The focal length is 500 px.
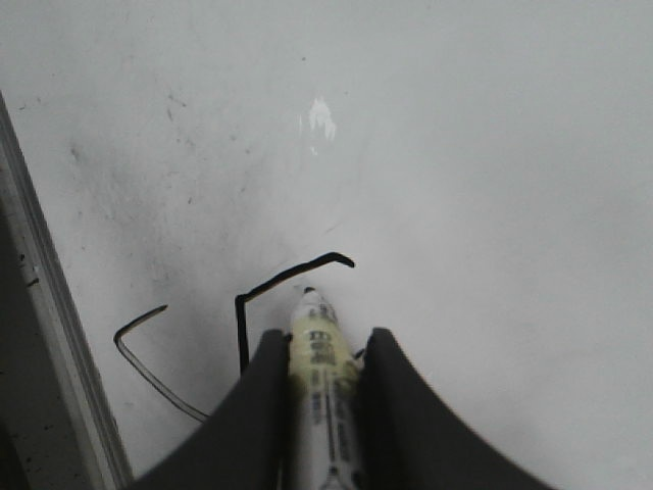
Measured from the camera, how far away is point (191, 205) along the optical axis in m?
0.218

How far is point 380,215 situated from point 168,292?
99 mm

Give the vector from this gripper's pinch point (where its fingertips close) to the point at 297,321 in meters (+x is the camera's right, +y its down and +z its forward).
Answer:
(-0.009, -0.011, 0.004)

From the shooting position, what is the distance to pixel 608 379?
0.506ft

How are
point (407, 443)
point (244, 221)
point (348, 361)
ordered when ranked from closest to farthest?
point (407, 443)
point (348, 361)
point (244, 221)

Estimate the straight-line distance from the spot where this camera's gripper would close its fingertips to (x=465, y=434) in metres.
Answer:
0.047

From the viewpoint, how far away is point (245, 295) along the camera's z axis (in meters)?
0.203

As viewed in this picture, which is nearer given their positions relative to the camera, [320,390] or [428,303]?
[320,390]

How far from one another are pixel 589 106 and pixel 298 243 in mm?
113

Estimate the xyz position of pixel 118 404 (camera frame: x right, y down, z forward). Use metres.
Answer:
(-0.091, 0.073, 0.217)

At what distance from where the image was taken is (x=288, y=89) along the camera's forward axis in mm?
208

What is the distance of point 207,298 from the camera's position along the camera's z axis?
21.0 centimetres

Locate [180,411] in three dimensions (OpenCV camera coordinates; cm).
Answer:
(-6.2, 7.3, 20.7)

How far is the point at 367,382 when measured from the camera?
91 mm

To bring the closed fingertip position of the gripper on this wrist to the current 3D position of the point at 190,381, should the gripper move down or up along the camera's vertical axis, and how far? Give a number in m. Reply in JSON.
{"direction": "down", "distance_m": 0.029}

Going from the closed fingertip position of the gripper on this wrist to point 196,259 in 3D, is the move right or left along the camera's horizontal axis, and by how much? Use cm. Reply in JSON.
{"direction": "left", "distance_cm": 5.8}

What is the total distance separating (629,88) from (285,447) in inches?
6.24

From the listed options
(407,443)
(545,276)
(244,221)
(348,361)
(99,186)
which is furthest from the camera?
(99,186)

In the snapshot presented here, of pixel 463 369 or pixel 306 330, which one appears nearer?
pixel 306 330

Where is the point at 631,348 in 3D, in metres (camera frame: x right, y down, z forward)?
(0.091, 0.035, 0.153)

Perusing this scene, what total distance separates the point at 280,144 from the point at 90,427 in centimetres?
14.6

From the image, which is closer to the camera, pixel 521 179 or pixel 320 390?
pixel 320 390

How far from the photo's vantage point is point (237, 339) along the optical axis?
0.202 m

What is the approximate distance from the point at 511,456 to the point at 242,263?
0.393ft

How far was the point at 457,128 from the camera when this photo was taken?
0.593 feet

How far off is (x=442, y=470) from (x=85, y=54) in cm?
26.2

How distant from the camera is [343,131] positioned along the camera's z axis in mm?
197
